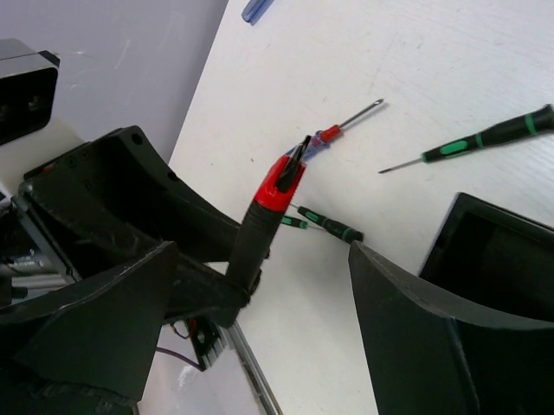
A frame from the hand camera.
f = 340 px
Query: Compared with the left side of the image, does the right side show more or less of the black screwdriver at <525, 125>?
A. less
B. more
Result: B
Query: If the blue-and-red screwdriver at <322, 138> were nudged slightly to the left in the image, would the gap between it and the black screwdriver at <525, 125> in the photo shrink?
A. yes
B. no
Result: B
Query: To extend this photo's scene beyond the gripper, continuing away from the blue-and-red screwdriver at <322, 138>, should I add canvas on the right or left edge?
A. right
B. left
Result: B
